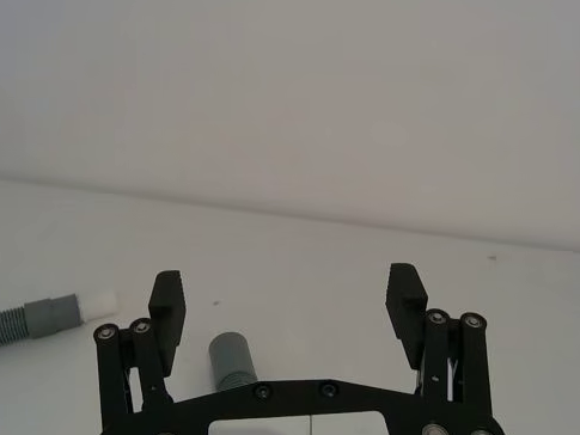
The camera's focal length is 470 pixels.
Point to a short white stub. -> x=101, y=301
